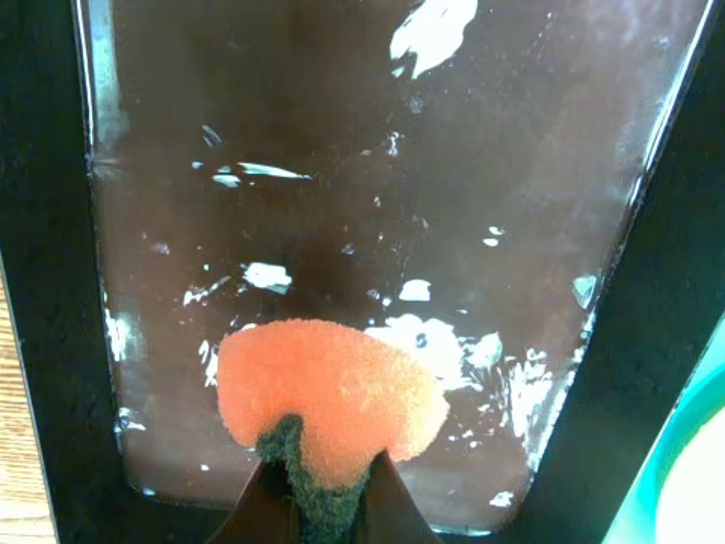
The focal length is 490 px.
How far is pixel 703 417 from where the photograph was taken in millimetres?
187

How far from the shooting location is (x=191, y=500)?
215mm

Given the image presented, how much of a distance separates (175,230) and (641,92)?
14.5 centimetres

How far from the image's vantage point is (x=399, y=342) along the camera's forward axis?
179mm

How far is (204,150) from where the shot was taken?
0.147 metres

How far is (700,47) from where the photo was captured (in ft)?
0.448

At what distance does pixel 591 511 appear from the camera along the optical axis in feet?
0.564

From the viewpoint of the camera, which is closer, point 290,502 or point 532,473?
point 290,502

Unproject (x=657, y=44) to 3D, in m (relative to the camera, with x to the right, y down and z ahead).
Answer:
(0.079, -0.061, 0.137)

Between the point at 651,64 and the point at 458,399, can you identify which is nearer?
the point at 651,64

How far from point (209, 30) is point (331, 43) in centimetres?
3.4

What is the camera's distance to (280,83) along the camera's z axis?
139mm

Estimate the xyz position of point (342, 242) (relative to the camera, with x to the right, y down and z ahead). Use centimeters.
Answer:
(-0.7, -1.0, 16.2)

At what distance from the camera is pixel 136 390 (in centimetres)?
18.8

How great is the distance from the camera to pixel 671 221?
0.144 meters

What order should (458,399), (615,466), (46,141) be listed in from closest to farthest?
(46,141), (615,466), (458,399)

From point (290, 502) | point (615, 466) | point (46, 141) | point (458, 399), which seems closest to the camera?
point (290, 502)

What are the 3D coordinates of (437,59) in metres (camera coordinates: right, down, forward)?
(0.020, -0.059, 0.138)

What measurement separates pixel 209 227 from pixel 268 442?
97mm

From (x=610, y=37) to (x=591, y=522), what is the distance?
0.153 m

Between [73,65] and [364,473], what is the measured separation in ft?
0.453

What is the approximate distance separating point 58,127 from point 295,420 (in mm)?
116

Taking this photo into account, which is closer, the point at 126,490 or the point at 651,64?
the point at 651,64
